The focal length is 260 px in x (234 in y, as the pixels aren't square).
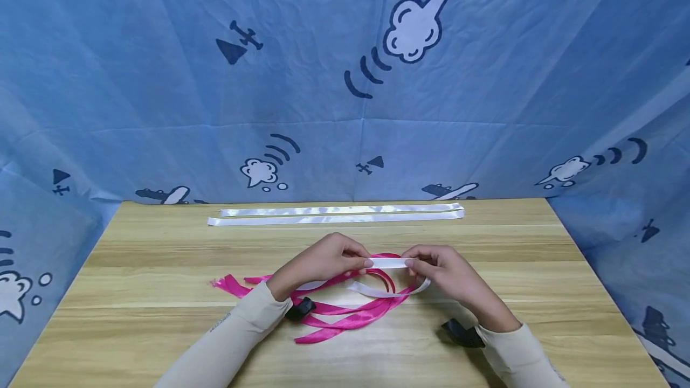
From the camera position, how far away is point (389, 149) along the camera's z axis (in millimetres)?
483

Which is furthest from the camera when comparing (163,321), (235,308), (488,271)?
(488,271)

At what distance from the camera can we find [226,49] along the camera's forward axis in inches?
13.18

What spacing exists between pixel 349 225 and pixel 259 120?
11.59 inches

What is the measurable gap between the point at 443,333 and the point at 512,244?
260 millimetres

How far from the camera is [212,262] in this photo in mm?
510

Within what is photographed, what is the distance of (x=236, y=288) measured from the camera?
1.567 ft

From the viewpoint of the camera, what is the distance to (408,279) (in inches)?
19.58

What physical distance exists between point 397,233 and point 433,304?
6.40 inches

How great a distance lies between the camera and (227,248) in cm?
53.1

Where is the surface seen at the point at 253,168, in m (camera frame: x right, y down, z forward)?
(-0.162, -0.055, 0.516)

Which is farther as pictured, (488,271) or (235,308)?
(488,271)

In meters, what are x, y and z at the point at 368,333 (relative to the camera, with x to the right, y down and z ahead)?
(0.058, 0.262, 0.435)

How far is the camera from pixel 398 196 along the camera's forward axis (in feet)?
1.940

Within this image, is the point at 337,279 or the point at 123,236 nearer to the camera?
the point at 337,279

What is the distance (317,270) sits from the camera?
0.368 meters

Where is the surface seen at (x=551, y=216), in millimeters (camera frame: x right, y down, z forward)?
(488, 56, 580)

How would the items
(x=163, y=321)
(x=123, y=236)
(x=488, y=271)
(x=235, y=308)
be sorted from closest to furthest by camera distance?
(x=235, y=308) < (x=163, y=321) < (x=488, y=271) < (x=123, y=236)

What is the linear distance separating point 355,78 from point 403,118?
113 mm

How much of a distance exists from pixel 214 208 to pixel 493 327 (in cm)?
57.7

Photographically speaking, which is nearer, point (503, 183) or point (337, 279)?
point (337, 279)

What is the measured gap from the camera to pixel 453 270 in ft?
1.199

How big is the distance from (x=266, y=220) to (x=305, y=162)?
0.567ft
